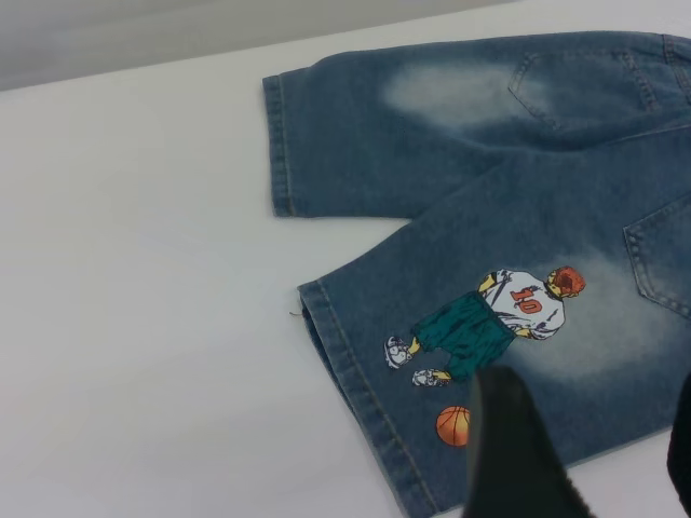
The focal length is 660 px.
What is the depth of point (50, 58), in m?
0.714
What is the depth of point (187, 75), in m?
0.689
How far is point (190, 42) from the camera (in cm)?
75.1
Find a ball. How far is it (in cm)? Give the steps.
Pixel: (455, 420)
Opposite edges: (452, 407), (452, 445)
Size in pixels = 445 - 407 = 38 px
Physical size: about 2.6 cm
Depth = focal length * physical size / size in pixels = 660 * 2.6 / 38 = 45.2 cm
